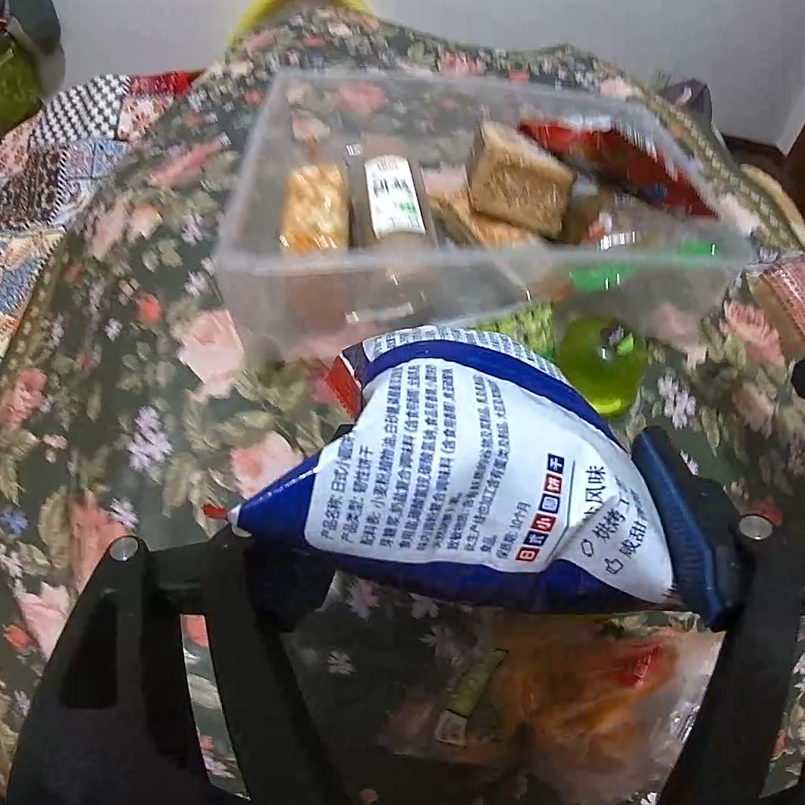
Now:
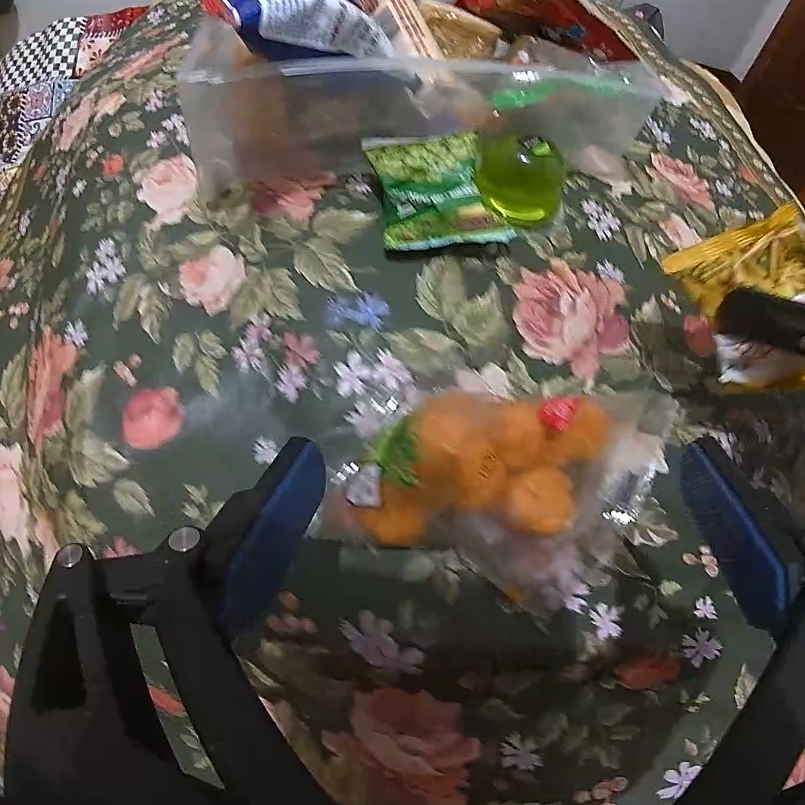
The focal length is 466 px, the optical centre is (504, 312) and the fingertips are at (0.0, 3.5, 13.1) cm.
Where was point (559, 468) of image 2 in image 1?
[635, 705]
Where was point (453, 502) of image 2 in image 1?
[529, 720]
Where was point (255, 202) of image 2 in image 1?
[310, 383]
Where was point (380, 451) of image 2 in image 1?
[465, 700]
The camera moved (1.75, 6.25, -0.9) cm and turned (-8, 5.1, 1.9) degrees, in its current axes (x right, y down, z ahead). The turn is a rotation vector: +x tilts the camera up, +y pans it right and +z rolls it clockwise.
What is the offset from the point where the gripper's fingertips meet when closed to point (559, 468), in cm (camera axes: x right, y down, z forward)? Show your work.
Match in image 1: (635, 705)
Lens distortion: too large to triangulate
Estimated depth: about 12.5 cm
Right of the camera: about 1.5 cm
Down from the camera: about 4.4 cm
From the fingertips = (right, down, depth) - fingertips = (1.5, 4.4, 12.5) - (0.0, 3.5, 13.1) = (1.5, 0.9, -0.6) cm
Between the fingers? yes
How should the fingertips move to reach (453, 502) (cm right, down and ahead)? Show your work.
Match in image 1: (529, 720)
Lens distortion: too large to triangulate
Estimated depth: about 12.1 cm
Right of the camera: about -1.4 cm
Down from the camera: about 5.3 cm
From the fingertips = (right, down, depth) - fingertips = (-1.4, 5.3, 12.1) - (0.0, 3.5, 13.1) = (-1.4, 1.8, -1.0) cm
Between the fingers? maybe
